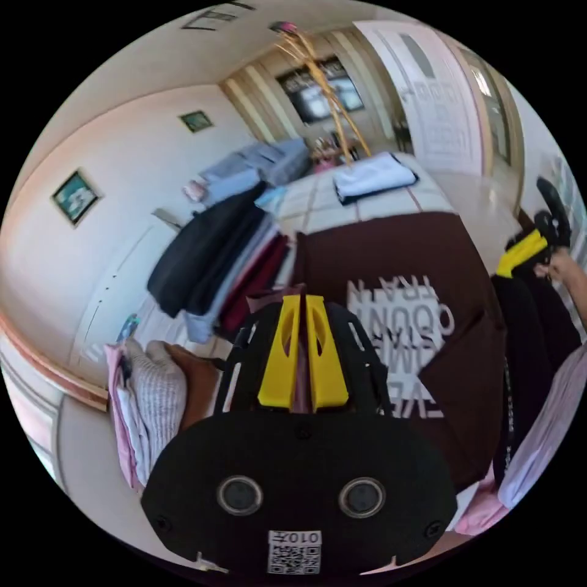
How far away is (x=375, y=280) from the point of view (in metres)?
0.32

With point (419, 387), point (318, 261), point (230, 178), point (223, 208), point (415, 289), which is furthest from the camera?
point (230, 178)

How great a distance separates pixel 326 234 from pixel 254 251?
226 mm

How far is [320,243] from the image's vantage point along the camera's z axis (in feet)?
1.54

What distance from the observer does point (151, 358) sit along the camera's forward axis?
0.29 m

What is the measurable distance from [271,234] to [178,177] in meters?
2.26

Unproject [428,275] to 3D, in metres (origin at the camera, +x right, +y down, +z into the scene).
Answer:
(0.258, -0.047, 0.272)

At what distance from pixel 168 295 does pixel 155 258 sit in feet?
6.00

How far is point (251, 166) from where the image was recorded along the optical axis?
201.6cm

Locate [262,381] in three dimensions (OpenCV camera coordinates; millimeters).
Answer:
(-14, 35, 68)

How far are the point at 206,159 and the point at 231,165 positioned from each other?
1.280 ft

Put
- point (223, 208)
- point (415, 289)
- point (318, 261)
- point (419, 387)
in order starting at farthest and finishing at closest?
point (318, 261), point (223, 208), point (415, 289), point (419, 387)

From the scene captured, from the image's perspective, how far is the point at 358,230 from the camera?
427mm

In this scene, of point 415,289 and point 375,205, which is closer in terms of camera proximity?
point 415,289

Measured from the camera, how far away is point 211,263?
0.30 meters

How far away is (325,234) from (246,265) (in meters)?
0.26

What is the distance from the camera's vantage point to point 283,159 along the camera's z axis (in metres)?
2.21

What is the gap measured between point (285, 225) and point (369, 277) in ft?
1.46

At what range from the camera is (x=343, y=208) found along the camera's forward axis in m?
0.53

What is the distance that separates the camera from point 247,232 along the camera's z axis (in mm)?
344

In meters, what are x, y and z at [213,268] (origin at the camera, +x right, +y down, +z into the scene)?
(-0.157, -0.059, 0.301)

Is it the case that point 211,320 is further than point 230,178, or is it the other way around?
point 230,178

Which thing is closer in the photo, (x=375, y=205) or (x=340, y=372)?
(x=340, y=372)
